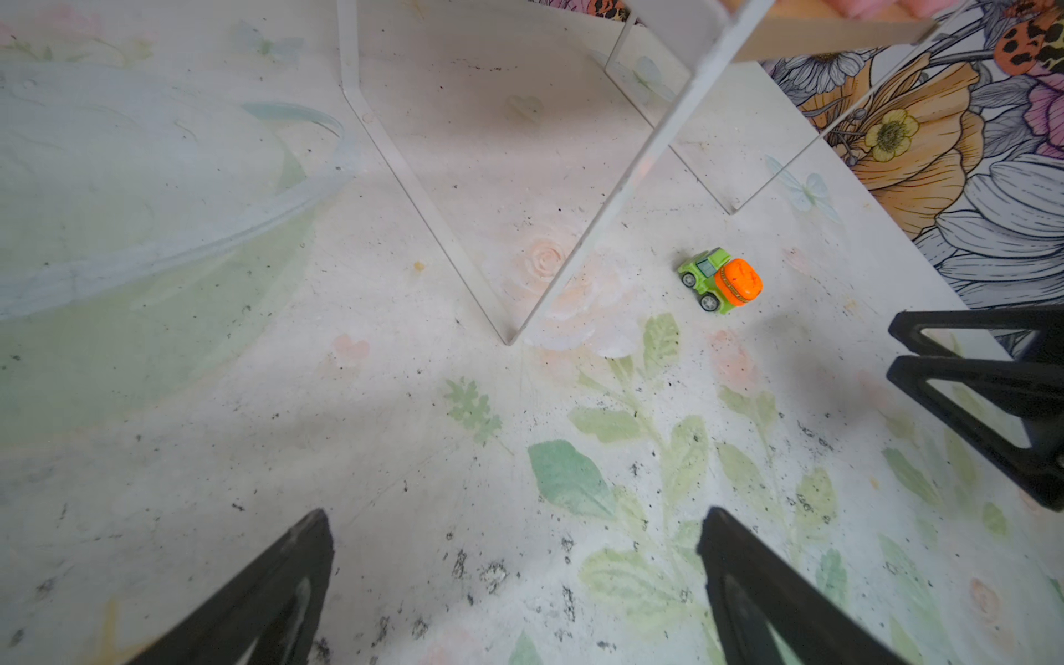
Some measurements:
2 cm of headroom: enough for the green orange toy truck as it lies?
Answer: no
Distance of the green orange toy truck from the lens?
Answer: 27.0 cm
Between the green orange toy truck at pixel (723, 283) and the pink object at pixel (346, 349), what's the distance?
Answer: 25.1 cm
